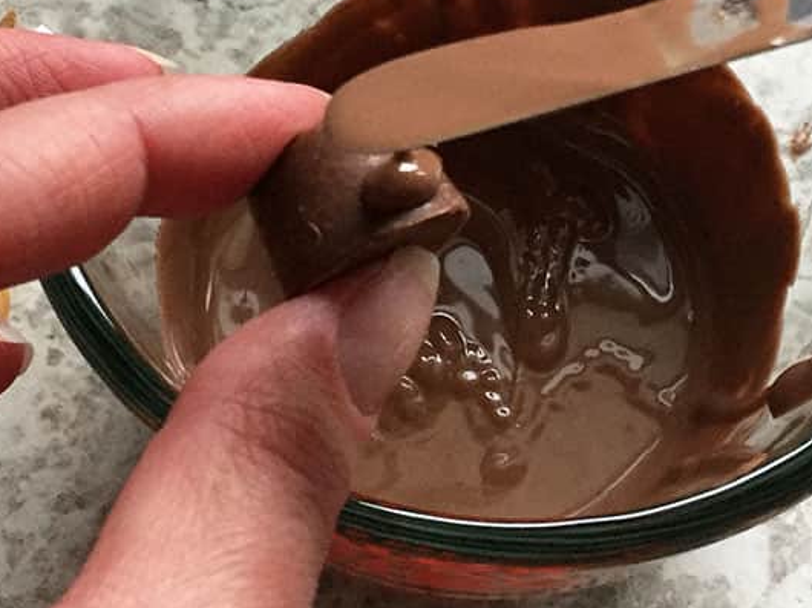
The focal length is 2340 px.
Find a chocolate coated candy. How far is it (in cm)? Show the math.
Location: (350, 209)
Edge pixels: (256, 222), (458, 192)
Apparent size = √((458 − 256)² + (222 − 192)²) = 204 px
True size ≈ 2.2 cm
Distance from the camera = focal length × true size ÷ apparent size = 2340 × 2.2 ÷ 204 = 25.2 cm
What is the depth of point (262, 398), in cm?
23.3
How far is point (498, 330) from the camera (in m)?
0.313
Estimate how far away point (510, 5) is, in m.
0.329
